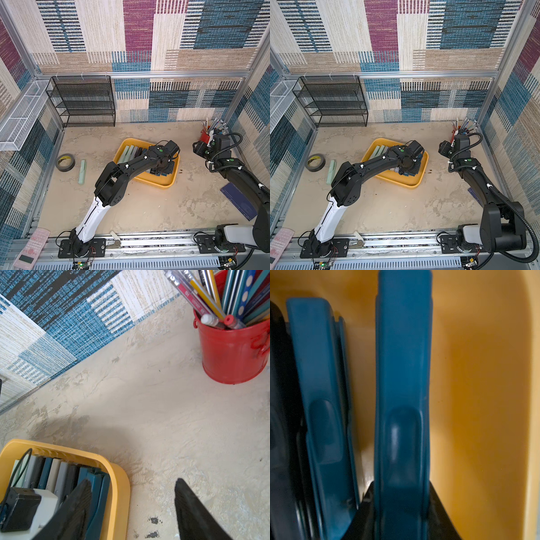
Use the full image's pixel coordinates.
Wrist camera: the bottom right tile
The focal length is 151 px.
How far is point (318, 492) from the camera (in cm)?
8.6
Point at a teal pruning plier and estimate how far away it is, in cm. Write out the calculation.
Pixel: (402, 386)
Opposite edges: (376, 404), (429, 405)
Apparent size = sqrt((429 - 376)^2 + (405 - 404)^2) = 53 px
True size: about 2.2 cm
Depth = focal length * true size / apparent size = 151 * 2.2 / 53 = 6.3 cm
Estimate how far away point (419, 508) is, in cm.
6.6
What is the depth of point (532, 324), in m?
0.066
